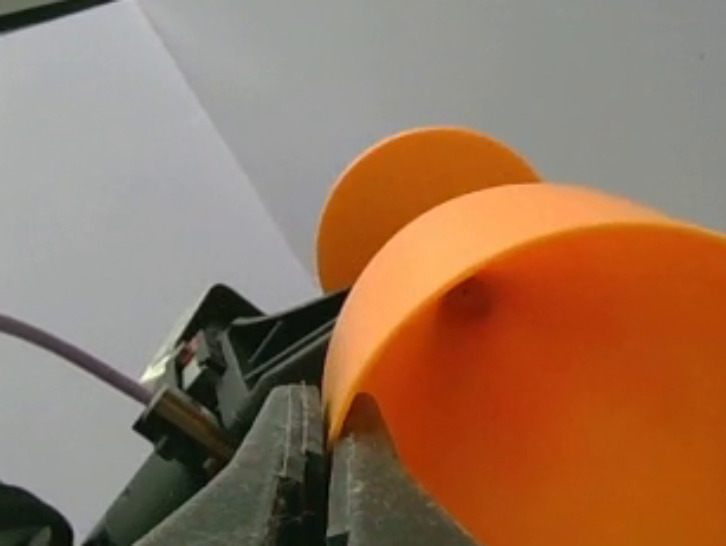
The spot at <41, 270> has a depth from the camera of 95 cm.
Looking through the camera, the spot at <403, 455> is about 18 cm away.
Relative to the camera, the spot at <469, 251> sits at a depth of 14 cm.
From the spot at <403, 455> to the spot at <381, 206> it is 11 cm.
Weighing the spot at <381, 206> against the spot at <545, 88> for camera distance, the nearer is the spot at <381, 206>.
